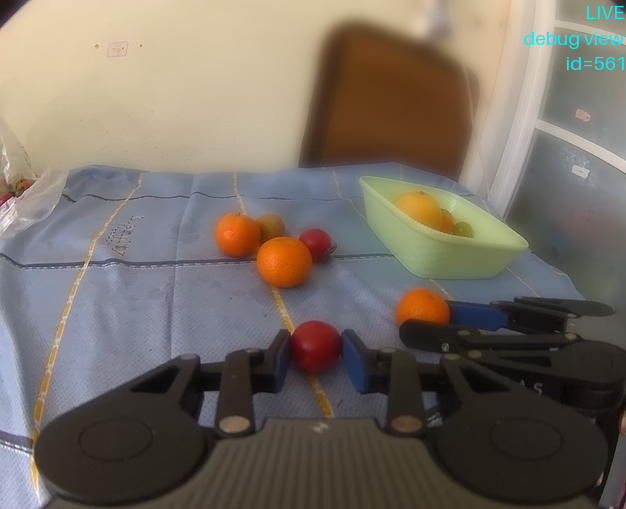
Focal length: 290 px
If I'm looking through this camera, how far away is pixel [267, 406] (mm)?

~131mm

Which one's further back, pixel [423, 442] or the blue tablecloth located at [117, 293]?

the blue tablecloth located at [117, 293]

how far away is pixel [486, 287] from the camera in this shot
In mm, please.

~273mm

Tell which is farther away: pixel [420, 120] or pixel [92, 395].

pixel [420, 120]

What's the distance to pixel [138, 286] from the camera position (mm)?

~181mm

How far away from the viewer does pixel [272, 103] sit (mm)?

~404mm

